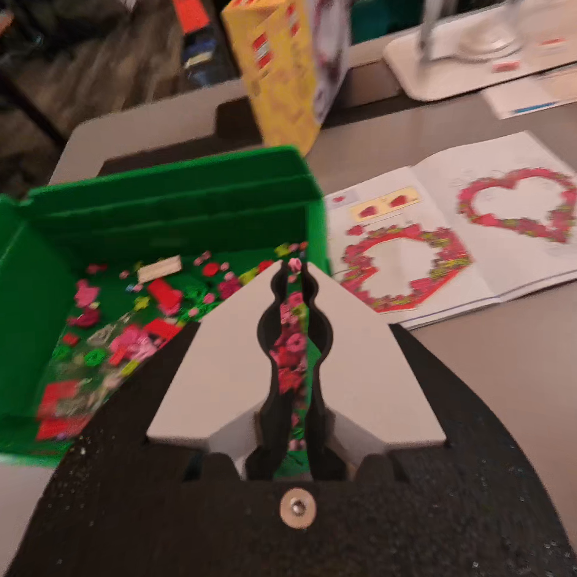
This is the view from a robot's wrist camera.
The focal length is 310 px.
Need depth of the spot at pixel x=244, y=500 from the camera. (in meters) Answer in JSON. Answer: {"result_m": 0.050}
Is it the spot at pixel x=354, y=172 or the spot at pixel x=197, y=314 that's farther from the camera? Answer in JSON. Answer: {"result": "spot at pixel x=354, y=172"}
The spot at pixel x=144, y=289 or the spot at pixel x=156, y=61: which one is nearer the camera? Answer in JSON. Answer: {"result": "spot at pixel x=144, y=289"}
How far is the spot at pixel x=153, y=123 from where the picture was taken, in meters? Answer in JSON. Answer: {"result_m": 0.498}
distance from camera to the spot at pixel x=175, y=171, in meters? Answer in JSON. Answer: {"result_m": 0.251}
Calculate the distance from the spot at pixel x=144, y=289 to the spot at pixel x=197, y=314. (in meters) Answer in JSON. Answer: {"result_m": 0.081}
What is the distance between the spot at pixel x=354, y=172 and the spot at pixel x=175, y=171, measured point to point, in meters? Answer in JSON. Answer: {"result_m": 0.192}
